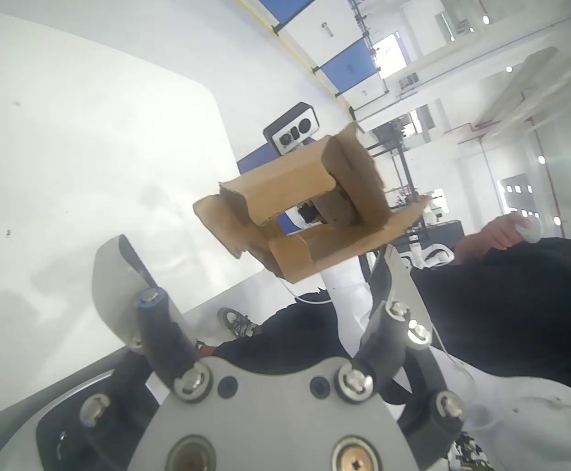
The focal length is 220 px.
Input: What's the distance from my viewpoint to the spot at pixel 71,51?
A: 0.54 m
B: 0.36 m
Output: B
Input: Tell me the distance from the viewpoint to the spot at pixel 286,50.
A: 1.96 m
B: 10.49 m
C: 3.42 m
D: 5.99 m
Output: C
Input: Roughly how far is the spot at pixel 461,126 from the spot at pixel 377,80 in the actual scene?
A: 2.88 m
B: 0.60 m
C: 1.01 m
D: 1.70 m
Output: A
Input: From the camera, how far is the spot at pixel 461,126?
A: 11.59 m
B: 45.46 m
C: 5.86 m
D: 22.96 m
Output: C
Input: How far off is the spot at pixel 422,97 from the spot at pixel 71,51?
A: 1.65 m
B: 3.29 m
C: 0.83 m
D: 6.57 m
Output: D
